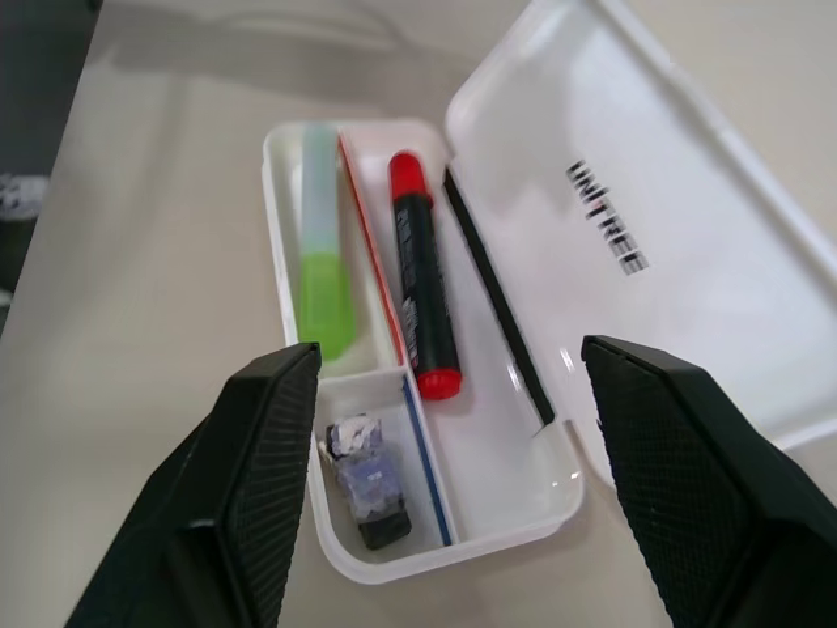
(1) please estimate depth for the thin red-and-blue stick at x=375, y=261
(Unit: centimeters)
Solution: I'd estimate 21.4 cm.
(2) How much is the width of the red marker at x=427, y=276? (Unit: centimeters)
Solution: About 1.7 cm across.
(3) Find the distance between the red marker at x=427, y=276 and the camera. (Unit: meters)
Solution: It's about 0.211 m away.
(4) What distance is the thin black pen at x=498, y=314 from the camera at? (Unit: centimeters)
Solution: Maybe 21.7 cm.
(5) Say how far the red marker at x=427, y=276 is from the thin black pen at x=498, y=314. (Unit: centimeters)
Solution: Roughly 3.5 cm.
